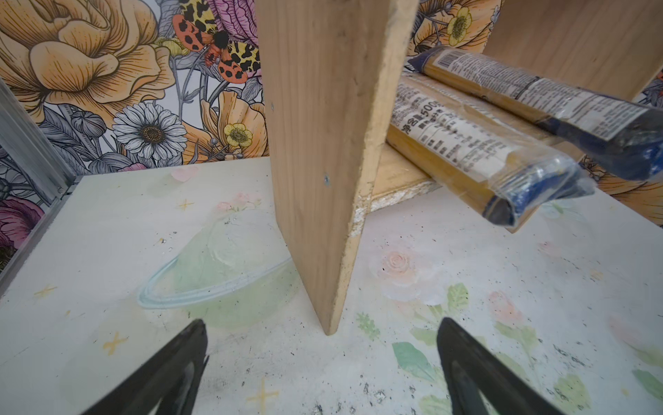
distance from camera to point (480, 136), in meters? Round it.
That's 0.15 meters.
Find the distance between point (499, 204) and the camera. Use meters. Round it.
About 0.13 meters from the camera.
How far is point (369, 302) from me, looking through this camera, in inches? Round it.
The depth is 13 inches.
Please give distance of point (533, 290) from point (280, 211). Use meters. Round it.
Somewhere around 0.40 meters.
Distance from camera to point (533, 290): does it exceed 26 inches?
No
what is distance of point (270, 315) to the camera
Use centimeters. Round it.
I'd say 31 centimeters.
